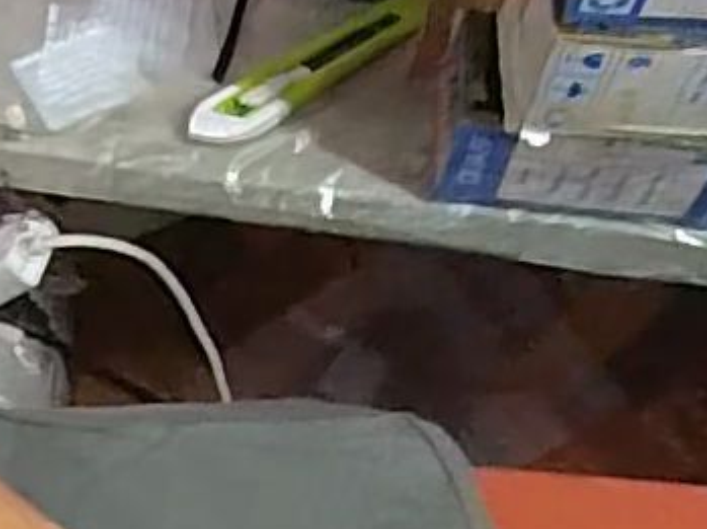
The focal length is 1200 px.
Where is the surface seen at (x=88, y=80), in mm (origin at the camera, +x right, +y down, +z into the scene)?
(-144, -100, 642)

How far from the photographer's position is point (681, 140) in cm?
54.5

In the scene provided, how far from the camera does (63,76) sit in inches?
25.18

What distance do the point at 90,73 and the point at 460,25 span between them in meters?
0.205

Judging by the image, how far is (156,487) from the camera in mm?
402

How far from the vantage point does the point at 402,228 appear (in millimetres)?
642

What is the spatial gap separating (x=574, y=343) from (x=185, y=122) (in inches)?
37.64

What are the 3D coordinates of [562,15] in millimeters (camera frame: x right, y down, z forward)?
(82, -98, 471)

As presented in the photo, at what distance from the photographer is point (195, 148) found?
0.628 metres

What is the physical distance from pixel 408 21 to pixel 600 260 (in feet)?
0.555

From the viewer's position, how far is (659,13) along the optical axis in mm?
469

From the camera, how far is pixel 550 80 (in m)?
0.504

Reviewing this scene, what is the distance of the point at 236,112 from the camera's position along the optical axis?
2.049ft

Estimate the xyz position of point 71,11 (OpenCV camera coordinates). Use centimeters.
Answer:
(-15.9, -14.3, 66.3)

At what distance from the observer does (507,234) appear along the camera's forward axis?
0.641 m
